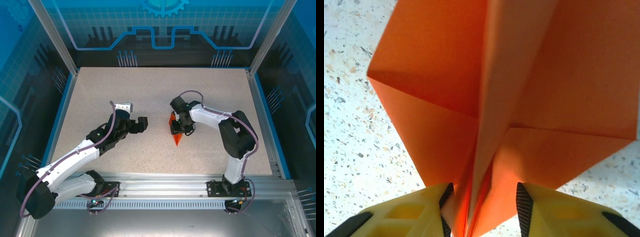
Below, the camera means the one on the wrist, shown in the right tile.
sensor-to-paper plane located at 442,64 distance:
7 cm
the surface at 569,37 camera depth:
7 cm
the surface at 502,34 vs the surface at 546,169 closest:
The surface at 502,34
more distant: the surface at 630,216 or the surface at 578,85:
The surface at 630,216
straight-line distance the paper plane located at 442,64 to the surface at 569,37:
5 cm
